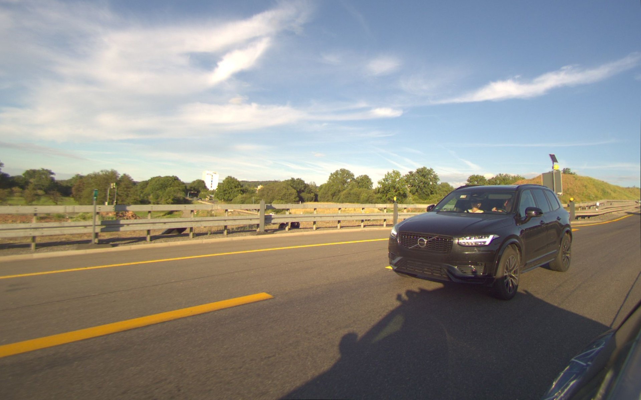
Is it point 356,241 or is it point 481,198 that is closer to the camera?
point 481,198

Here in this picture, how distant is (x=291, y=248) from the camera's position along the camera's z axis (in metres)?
9.14

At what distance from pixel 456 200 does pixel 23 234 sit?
9.89 m

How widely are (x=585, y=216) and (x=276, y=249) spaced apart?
86.5 feet

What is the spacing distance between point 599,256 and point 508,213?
16.2 ft

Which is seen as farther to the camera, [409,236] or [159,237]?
[159,237]

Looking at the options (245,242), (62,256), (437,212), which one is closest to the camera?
(437,212)

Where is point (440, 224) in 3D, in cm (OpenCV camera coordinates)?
(197, 43, 528)

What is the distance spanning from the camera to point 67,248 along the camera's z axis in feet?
27.6

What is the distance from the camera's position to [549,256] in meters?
5.88

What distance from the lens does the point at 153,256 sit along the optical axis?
26.1ft

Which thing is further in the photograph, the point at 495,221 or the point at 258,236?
the point at 258,236

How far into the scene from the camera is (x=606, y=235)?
43.2 ft

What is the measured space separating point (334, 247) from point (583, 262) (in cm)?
598

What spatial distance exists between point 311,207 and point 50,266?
9041mm

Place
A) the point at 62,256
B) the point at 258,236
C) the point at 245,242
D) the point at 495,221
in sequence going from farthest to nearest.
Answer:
1. the point at 258,236
2. the point at 245,242
3. the point at 62,256
4. the point at 495,221

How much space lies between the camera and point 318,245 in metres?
9.82

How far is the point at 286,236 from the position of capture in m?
12.2

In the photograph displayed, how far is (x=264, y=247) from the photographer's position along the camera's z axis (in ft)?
31.0

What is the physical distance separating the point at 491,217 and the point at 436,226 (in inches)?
33.5

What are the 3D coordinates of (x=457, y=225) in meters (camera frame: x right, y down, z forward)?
(2.15, 0.44, 5.06)

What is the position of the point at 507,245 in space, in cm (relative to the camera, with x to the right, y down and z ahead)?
(274, 67, 474)

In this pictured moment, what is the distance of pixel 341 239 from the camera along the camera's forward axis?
37.2 feet
